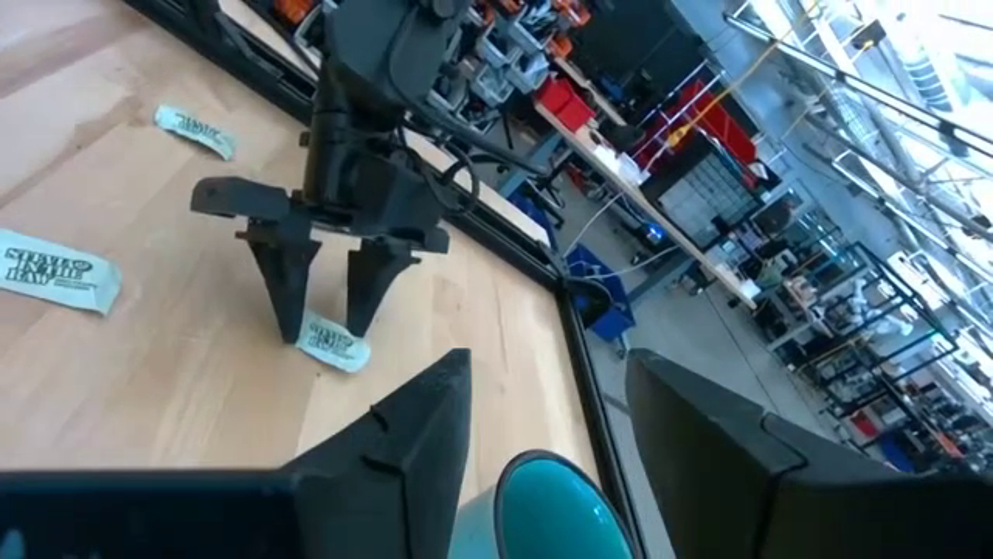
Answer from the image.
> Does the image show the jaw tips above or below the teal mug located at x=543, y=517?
Above
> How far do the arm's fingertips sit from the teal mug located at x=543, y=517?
Approx. 236 millimetres
